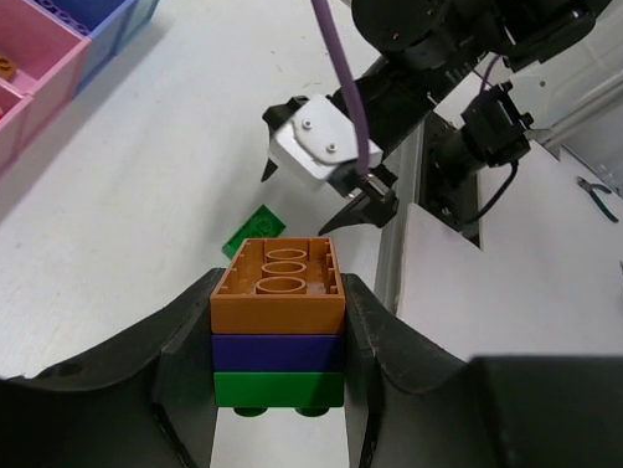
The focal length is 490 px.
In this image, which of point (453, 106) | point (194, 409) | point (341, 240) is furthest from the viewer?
point (453, 106)

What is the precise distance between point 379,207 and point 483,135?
309mm

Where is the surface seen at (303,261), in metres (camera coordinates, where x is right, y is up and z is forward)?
(-0.003, -0.009, 0.157)

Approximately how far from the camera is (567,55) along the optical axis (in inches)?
19.37

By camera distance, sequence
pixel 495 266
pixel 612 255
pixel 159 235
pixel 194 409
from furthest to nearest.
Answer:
pixel 612 255
pixel 495 266
pixel 159 235
pixel 194 409

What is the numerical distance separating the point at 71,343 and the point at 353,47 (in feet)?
1.830

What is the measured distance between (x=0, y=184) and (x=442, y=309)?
446mm

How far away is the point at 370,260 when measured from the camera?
531mm

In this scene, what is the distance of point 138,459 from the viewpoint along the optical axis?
7.0 centimetres

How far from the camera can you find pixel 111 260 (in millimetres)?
369

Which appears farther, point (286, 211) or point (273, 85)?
point (273, 85)

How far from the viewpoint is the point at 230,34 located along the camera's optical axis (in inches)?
22.13

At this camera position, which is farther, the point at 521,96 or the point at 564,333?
the point at 564,333

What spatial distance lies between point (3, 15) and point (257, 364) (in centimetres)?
37.4

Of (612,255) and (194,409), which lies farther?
(612,255)

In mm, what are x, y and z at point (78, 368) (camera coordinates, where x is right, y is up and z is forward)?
(-37, -21, 76)

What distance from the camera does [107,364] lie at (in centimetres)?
7.7

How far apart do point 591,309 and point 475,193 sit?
0.269 m

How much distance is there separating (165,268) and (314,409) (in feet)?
0.965

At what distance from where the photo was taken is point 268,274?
140 mm

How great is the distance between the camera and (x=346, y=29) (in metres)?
0.719

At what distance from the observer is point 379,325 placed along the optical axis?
0.326 ft

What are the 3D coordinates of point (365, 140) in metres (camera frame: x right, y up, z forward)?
(0.031, 0.054, 0.282)
